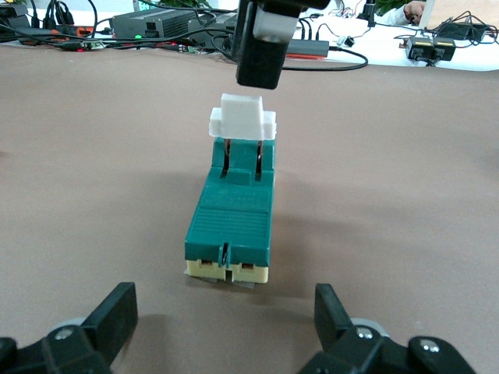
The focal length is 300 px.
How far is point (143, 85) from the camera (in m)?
0.44
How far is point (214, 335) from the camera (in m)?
0.14
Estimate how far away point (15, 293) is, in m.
0.16
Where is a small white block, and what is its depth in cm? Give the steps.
Pixel: (242, 118)
Endpoints: (211, 114), (274, 120)
Size in the image = √((274 − 211)² + (120 − 114)²) = 63 px
Physical size ≈ 4.0 cm
Distance from the camera = focal length × physical size / size in the image = 300 × 4.0 / 63 = 19.0 cm
